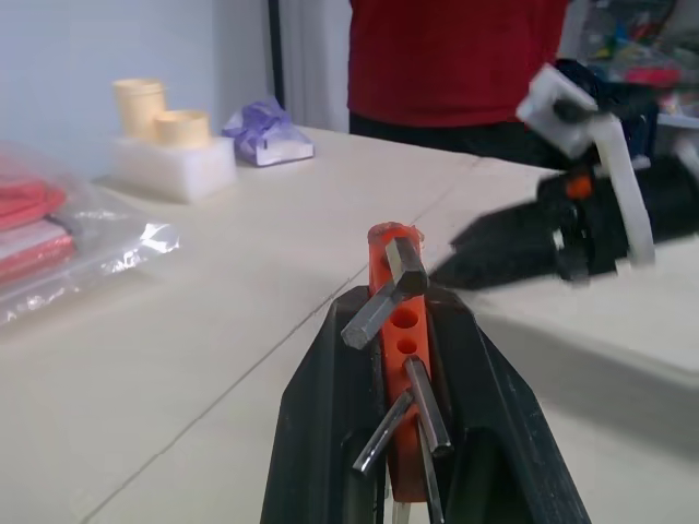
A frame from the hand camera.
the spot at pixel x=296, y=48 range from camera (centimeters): 96
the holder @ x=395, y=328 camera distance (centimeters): 7
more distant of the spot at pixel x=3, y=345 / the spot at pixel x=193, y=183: spot at pixel x=193, y=183
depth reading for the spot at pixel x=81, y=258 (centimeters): 29
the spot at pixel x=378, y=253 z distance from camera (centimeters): 8
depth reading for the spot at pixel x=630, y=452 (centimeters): 21
